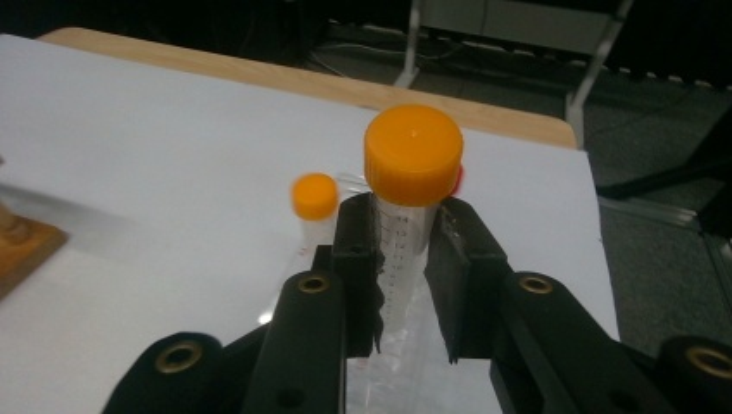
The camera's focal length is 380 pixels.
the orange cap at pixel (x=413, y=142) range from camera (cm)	6.2
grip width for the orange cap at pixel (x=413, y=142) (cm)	1.6
